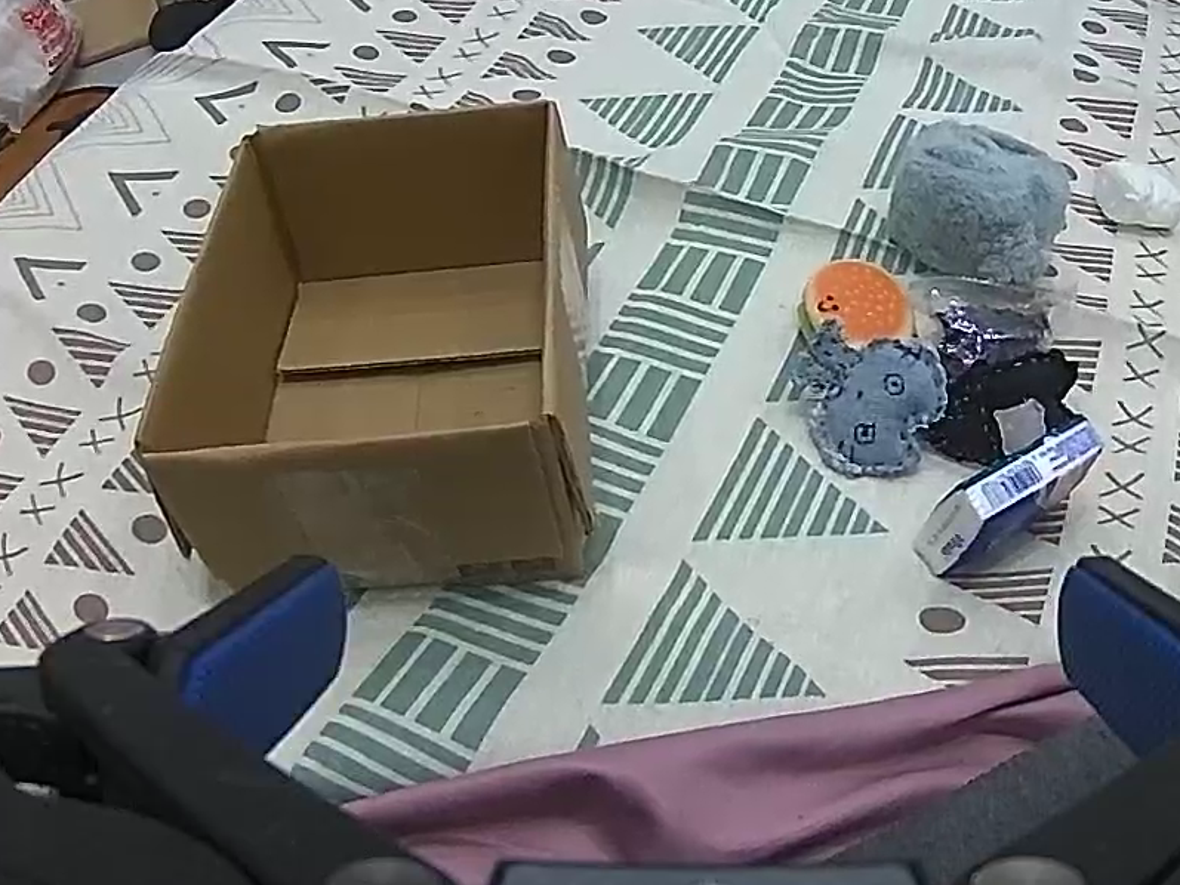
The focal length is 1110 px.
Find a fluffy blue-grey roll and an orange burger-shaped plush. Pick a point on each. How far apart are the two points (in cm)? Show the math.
Fluffy blue-grey roll: pixel (979, 199), depth ≈ 49.4 cm
Orange burger-shaped plush: pixel (856, 298), depth ≈ 49.5 cm
Gap across the image ≈ 7.3 cm
Depth gap = 49.5 - 49.4 = 0.1 cm
Straight-line distance = √(gap across the image² + depth gap²) = √(7.3² + 0.1²) = 7.3 cm
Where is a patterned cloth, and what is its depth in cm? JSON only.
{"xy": [720, 28], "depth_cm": 71.1}
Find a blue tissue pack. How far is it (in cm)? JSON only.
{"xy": [1008, 495], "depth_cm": 39.9}
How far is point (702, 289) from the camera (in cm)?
53.7
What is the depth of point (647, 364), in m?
0.503
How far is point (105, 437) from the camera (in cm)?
46.5
